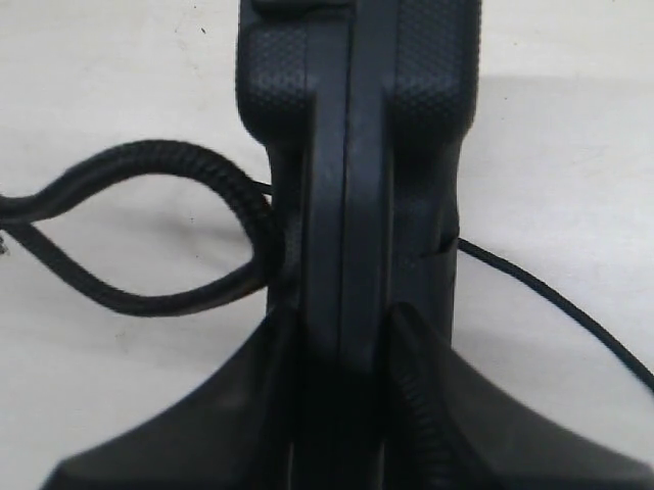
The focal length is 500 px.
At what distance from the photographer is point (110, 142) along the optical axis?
38.0 cm

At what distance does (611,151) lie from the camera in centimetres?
28.7

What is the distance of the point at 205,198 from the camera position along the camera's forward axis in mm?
355

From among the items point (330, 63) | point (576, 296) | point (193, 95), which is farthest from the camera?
point (193, 95)

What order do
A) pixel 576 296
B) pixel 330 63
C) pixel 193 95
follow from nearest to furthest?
pixel 330 63
pixel 576 296
pixel 193 95

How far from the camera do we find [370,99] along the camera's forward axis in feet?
0.370

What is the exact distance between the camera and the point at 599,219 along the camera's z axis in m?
0.286

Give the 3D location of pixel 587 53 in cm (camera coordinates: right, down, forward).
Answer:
(15.1, -9.8, 29.5)

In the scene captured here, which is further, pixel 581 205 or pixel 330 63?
pixel 581 205

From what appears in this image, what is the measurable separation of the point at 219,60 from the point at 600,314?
0.962 ft

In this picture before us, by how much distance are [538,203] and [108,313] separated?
0.988 feet

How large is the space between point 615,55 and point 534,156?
71mm

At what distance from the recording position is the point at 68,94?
1.290 feet

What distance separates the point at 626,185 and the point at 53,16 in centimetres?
42.5

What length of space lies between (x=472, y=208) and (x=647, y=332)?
0.372 ft

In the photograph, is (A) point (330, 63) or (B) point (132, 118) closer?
(A) point (330, 63)

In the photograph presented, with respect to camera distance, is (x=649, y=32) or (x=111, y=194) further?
(x=111, y=194)

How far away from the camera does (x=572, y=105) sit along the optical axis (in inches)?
11.60

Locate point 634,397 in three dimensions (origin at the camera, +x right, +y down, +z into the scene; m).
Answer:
(0.167, 0.095, 0.276)

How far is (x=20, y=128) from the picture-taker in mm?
404

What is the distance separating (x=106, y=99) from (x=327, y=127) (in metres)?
0.324

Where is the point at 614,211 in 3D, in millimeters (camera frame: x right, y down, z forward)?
(161, -6, 284)

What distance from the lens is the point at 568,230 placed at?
0.952 feet
